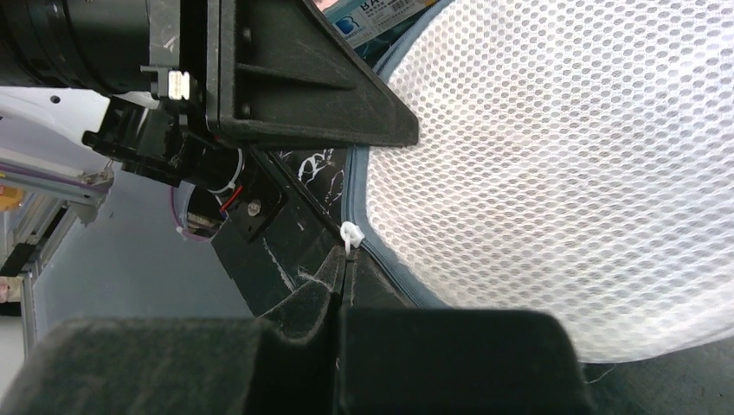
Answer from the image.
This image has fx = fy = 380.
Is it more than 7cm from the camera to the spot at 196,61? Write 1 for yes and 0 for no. 1
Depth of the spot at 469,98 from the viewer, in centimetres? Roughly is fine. approx. 16cm
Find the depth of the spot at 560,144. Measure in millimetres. approx. 140mm
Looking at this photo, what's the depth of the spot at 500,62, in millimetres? approx. 157mm
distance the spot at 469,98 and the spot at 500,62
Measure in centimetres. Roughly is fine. approx. 2cm
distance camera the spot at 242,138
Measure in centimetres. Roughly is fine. approx. 15cm
